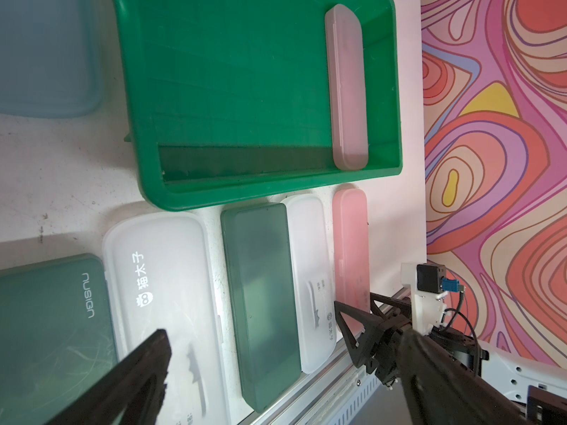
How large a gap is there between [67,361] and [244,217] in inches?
5.90

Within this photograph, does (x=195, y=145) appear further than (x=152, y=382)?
Yes

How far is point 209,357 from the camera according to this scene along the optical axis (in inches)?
8.52

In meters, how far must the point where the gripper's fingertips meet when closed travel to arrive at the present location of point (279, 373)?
0.203

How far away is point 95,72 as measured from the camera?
154 millimetres

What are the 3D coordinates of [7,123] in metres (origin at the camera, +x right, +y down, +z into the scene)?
(-0.164, -0.050, 0.140)

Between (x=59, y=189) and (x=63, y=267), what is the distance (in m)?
0.050

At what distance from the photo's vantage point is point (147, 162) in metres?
0.137

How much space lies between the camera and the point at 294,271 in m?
0.296

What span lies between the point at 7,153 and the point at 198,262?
13.3 centimetres

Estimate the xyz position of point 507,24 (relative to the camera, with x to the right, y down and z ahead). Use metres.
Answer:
(0.506, -0.397, 0.530)

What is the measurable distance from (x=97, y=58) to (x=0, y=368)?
179 millimetres

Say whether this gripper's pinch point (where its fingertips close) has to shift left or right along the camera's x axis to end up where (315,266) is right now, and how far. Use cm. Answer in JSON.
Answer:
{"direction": "right", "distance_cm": 4.4}

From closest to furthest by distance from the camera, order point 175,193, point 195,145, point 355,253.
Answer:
1. point 175,193
2. point 195,145
3. point 355,253

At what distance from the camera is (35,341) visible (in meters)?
0.136

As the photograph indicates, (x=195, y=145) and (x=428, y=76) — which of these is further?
(x=428, y=76)

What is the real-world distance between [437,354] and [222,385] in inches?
8.47

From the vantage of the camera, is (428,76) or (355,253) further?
(428,76)

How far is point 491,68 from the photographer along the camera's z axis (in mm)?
559

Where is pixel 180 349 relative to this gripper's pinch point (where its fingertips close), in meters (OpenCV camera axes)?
(-0.085, 0.057, 0.101)

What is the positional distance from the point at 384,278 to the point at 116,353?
449 mm

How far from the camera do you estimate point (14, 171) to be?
0.143 m

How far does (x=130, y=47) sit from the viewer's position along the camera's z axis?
0.130 m

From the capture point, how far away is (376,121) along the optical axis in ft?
1.284

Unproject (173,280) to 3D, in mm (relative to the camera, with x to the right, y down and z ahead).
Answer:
(-88, 51, 190)

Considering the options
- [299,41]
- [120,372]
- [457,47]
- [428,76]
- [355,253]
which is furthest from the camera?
[428,76]

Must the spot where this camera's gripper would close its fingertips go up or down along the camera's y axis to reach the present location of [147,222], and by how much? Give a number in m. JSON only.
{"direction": "up", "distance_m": 0.042}
